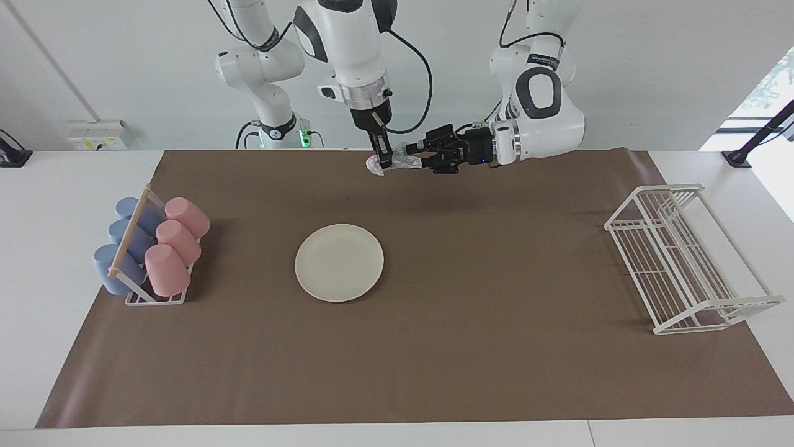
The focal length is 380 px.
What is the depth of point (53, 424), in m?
0.77
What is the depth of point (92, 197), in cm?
110.7
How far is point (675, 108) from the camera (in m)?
1.94
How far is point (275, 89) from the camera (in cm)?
120.7
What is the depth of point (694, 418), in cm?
80.1
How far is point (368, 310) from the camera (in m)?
0.93
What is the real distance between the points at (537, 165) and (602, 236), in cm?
29.5
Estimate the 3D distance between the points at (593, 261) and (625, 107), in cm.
130.1
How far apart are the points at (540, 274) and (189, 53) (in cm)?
162.8
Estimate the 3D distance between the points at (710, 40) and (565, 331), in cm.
161.7
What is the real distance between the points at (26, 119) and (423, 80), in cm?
190.2
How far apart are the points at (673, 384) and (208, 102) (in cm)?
201.0
